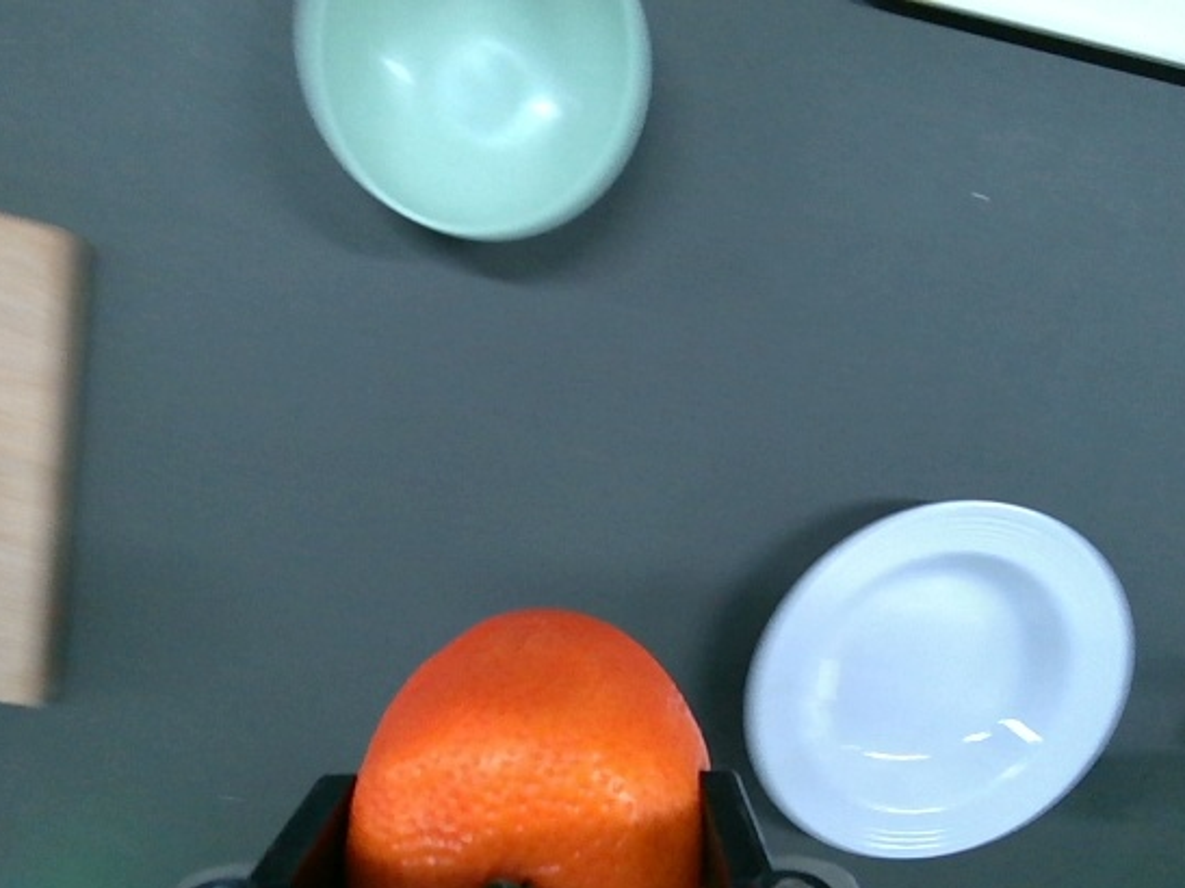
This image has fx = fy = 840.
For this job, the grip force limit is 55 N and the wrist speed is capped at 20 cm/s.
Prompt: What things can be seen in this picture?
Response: There is a pale green bowl, a white dish, an orange fruit held between black gripper fingers, part of a wooden board, and the corner of a white object with a dark edge.

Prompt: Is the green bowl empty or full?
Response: Empty

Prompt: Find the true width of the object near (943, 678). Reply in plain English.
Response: It measures about 22.6 cm.

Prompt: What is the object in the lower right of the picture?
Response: A white dish with a wide rim

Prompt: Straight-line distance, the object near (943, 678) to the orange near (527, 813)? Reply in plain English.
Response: Best guess: 42.5 cm.

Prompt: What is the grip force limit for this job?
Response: The grip force limit is 55 N.

